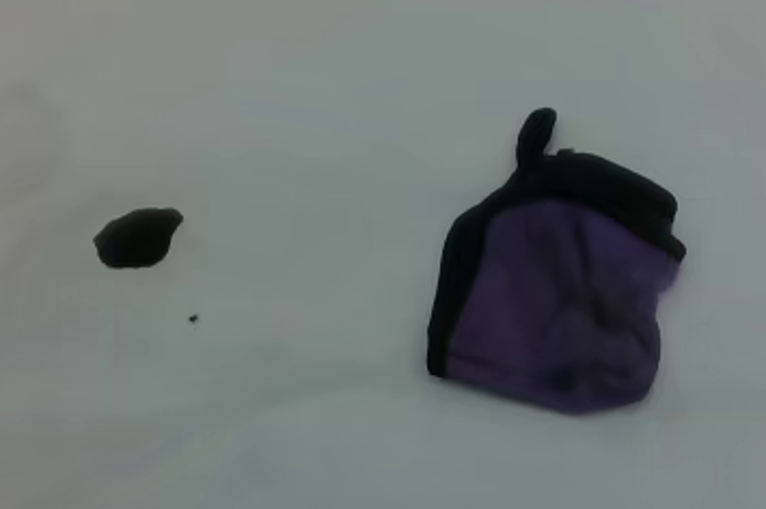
**What is the Euclidean distance between the rag seen at (557, 294) and the stain seen at (137, 238) in mm? Reply in plain English.**
That's roughly 201 mm.

**The rag less wide than 50 mm? Yes or no?**
No

**What's the actual width across the stain in mm? Reply in plain English.**
37 mm

